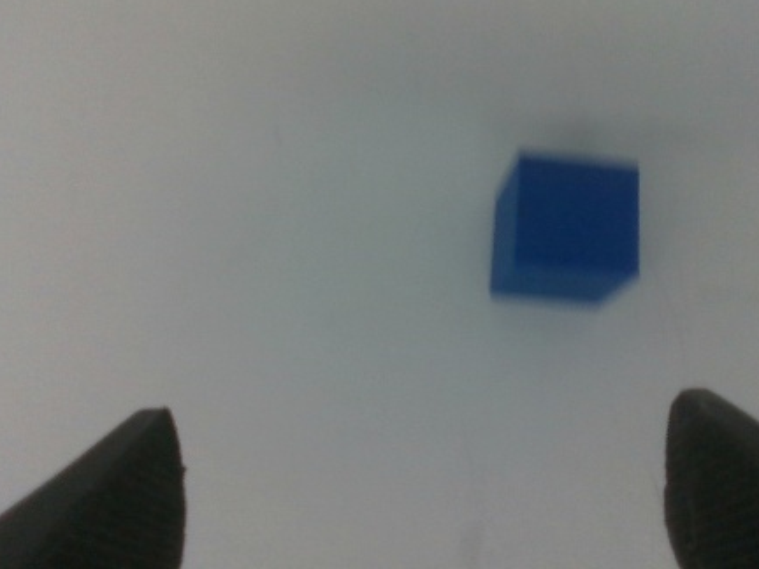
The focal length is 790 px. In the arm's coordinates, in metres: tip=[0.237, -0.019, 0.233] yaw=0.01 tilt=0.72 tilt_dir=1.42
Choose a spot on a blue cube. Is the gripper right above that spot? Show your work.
Blue cube: pixel (564, 225)
Where the gripper would land: (353, 511)
Offset right in the image ≈ 0.080 m
Offset up in the image ≈ 0.101 m
Image right, in the arm's axes = (cos(yaw), sin(yaw)) = (cos(0.01), sin(0.01)) = (1.000, 0.010)
Image up, in the arm's axes = (-sin(yaw), cos(yaw)) = (-0.010, 1.000)
Move = offset right × image right + offset up × image up = 0.080 × (1.000, 0.010) + 0.101 × (-0.010, 1.000) = (0.079, 0.102) m
Target = tip + move = (0.237, -0.019) + (0.079, 0.102) = (0.316, 0.083) m
Length of the move = √(0.079² + 0.102²) = 0.129 m
Lined up (within 0.02 m)? 0.129 ≥ 0.02, so no
